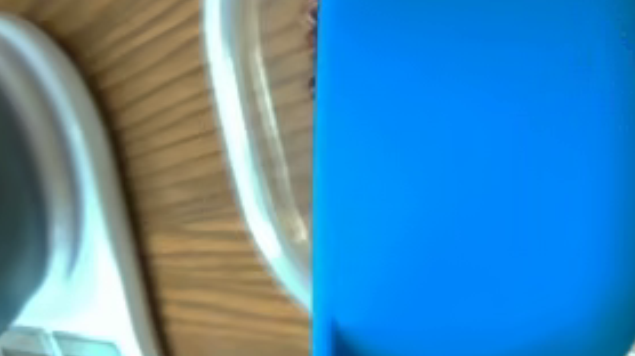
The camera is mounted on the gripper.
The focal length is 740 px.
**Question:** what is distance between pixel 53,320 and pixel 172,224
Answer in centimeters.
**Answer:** 9.8 centimeters

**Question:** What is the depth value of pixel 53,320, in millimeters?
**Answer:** 381 millimeters

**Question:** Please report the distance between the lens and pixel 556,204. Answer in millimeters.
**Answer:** 95 millimeters

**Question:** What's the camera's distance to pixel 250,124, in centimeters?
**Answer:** 19.2 centimeters

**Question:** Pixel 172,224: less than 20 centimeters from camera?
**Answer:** nope

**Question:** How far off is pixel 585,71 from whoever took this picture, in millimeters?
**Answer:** 97 millimeters

